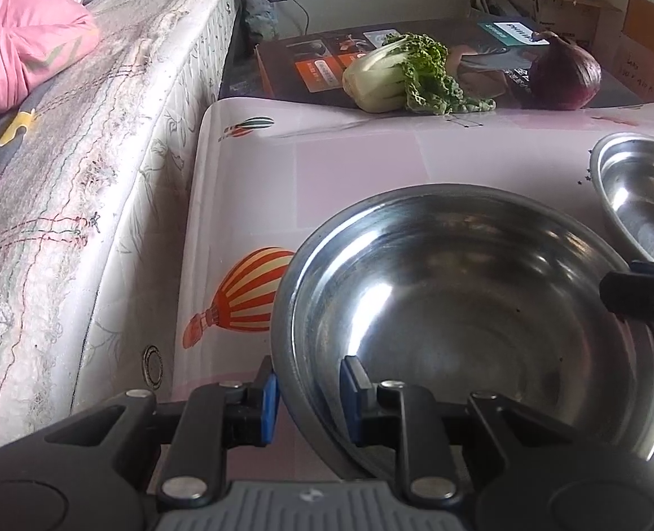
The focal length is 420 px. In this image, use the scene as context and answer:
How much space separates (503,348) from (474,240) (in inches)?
2.14

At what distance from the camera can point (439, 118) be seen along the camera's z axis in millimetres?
382

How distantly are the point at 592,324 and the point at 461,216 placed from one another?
0.277ft

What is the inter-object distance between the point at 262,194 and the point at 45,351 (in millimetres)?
194

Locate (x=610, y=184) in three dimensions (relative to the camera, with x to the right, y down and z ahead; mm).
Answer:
(212, -60, 259)

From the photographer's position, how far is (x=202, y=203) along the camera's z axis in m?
0.345

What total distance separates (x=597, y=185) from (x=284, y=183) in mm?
231

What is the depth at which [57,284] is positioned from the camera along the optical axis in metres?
0.227

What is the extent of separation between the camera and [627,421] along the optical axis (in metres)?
0.130

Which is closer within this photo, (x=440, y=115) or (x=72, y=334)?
(x=72, y=334)

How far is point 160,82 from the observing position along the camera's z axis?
429mm

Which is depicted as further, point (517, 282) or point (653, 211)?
point (653, 211)

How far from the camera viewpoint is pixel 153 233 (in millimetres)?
421

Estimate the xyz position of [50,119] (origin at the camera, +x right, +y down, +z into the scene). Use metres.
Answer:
(-0.296, -0.159, 0.363)

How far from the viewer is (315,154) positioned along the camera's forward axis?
1.124 ft

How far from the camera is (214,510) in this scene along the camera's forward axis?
0.054 meters

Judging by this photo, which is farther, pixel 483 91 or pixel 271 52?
pixel 271 52

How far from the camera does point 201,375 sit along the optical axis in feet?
0.777

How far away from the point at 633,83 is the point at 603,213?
933 mm

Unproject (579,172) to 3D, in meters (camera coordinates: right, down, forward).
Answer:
(0.215, -0.078, 0.306)

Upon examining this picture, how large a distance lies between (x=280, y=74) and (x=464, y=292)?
0.465 meters

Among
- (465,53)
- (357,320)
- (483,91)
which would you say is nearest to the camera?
(357,320)

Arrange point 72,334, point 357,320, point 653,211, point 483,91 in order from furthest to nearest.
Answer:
point 483,91, point 653,211, point 72,334, point 357,320
